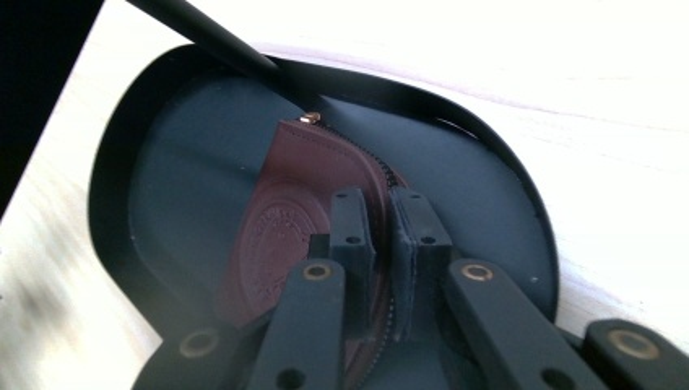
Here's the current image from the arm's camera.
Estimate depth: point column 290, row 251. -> approx. 6.1 inches
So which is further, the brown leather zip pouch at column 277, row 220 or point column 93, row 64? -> point column 93, row 64
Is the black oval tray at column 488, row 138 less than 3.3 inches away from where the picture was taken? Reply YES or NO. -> NO
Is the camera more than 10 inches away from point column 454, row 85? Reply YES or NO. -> NO
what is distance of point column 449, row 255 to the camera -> approx. 3.0 inches
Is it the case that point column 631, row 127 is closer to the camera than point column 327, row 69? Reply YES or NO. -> YES
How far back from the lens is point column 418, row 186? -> approx. 6.0 inches
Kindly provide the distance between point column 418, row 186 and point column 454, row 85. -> approx. 1.9 inches
